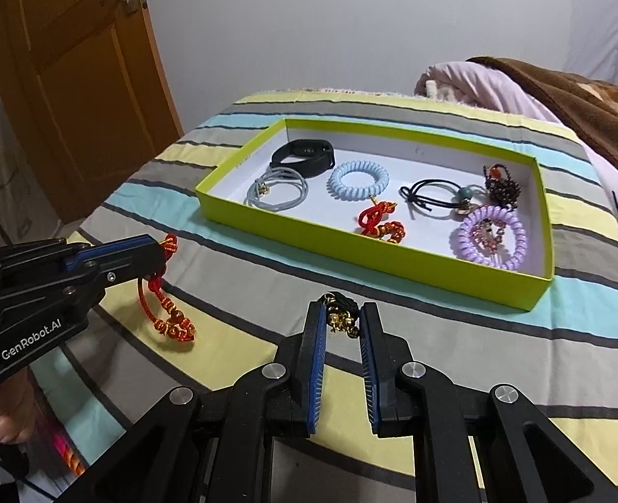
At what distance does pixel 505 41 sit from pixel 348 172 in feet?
4.842

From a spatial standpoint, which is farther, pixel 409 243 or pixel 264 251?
pixel 264 251

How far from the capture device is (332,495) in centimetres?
11.2

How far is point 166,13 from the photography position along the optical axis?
884 mm

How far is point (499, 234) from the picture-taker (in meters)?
0.184

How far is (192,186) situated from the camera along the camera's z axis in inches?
12.51

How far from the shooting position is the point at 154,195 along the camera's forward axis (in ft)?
1.053

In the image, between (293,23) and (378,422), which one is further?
(293,23)

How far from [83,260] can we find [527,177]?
0.345 metres

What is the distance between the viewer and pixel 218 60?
1.082 m

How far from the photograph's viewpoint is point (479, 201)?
0.228 metres

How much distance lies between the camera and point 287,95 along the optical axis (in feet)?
1.571

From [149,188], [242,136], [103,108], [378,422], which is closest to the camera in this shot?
[378,422]

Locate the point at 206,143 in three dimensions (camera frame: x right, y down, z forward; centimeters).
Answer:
(-14.9, -15.0, 39.4)

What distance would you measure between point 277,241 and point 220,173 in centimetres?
9.5

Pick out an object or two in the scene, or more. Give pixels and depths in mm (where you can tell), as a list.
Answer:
- red cord bracelet (167, 316)
- wooden door (72, 53)
- lime-green tray (371, 250): 186 mm

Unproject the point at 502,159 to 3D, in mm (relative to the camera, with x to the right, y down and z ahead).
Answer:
(180, -85, 232)

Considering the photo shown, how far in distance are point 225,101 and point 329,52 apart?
1.671 feet
